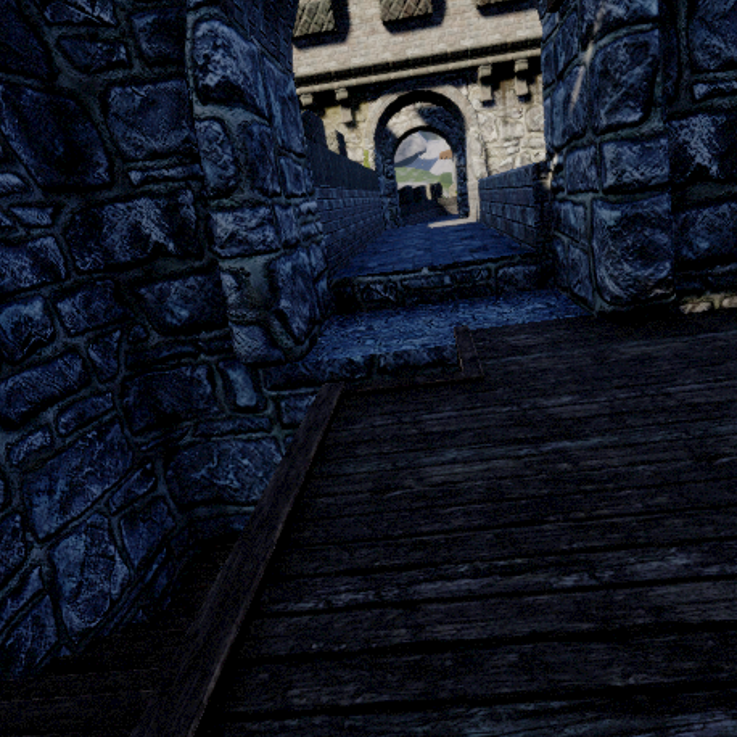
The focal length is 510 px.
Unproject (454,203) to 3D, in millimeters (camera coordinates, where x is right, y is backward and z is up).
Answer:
(5673, -33133, 10667)

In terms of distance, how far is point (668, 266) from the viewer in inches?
161

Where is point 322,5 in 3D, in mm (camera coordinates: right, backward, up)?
(-1124, -13527, 9327)

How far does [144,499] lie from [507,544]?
13.3 ft

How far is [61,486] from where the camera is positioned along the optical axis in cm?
404

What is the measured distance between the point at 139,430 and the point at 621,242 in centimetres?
460

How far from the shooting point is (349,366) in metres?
4.92

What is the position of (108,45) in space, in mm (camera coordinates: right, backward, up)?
(-2030, -4286, 2545)

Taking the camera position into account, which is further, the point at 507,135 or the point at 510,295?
the point at 507,135

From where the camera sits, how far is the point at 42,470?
388 centimetres

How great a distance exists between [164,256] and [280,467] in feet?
9.42

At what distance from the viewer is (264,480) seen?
5422 millimetres

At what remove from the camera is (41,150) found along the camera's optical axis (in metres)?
4.26

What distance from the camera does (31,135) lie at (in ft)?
13.8

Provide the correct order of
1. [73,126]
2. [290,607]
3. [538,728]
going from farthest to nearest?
1. [73,126]
2. [290,607]
3. [538,728]

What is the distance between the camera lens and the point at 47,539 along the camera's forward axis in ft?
12.6

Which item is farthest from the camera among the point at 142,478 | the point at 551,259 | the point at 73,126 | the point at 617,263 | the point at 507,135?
the point at 507,135

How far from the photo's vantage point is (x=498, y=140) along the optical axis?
14868 millimetres

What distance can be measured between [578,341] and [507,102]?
42.5 feet

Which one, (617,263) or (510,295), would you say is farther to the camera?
(510,295)

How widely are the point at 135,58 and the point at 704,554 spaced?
504cm

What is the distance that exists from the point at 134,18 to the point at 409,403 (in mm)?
3687

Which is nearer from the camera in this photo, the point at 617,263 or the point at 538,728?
the point at 538,728
